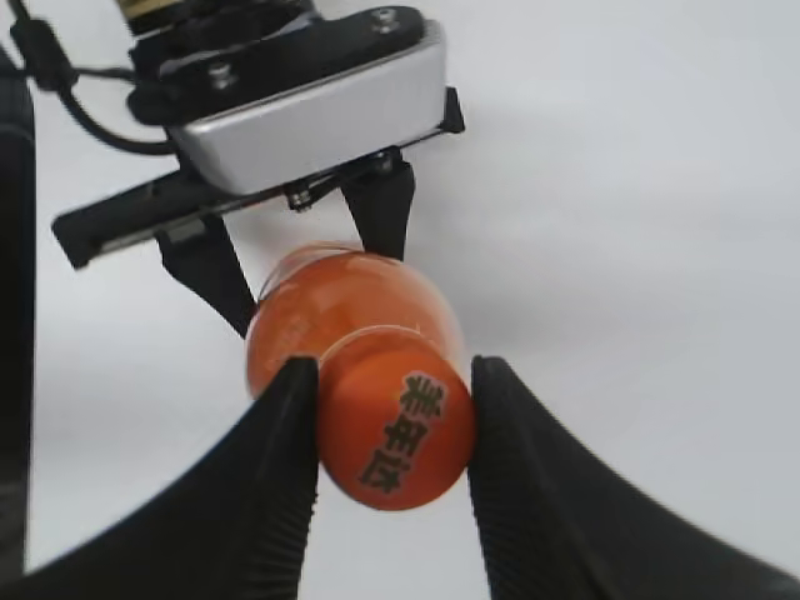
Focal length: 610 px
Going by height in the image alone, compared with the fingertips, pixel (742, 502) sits lower.
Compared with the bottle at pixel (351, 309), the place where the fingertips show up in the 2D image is lower.
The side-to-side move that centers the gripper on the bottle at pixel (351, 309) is 1 cm to the left.
